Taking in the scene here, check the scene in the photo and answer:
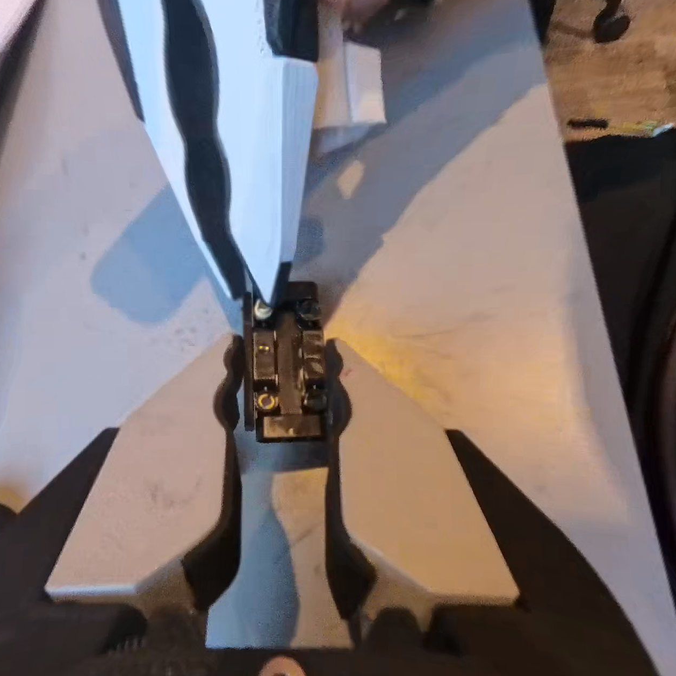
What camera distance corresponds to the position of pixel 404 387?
0.162m

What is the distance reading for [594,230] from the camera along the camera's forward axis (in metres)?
0.289

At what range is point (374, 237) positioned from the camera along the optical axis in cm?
19.0

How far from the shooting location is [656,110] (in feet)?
3.633

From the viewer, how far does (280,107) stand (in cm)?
11.1

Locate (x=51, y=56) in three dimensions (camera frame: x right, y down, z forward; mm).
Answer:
(-167, -161, 249)

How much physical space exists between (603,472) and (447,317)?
0.237 feet

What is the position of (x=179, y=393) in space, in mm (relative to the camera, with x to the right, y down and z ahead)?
(-39, 14, 100)

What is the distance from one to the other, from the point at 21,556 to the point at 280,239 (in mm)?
99

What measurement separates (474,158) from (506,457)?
127 millimetres

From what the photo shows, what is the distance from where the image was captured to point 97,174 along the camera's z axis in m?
0.212

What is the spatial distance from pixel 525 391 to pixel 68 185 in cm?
22.7

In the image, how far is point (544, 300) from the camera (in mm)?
174

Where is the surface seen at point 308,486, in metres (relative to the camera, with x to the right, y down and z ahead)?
(-0.011, 0.053, 0.148)

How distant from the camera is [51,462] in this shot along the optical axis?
15.4cm

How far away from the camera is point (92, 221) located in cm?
20.1
